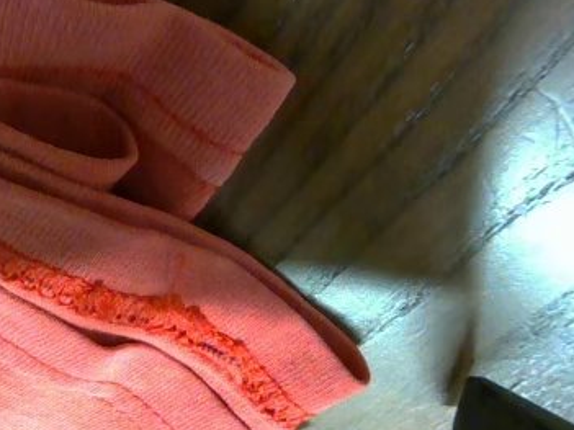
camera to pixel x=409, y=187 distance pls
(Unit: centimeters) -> 8.1 cm
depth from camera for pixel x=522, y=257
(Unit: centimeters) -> 8.8 cm
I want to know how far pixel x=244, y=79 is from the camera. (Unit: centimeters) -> 6.3 cm
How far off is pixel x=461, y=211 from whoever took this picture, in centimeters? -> 8.4 cm
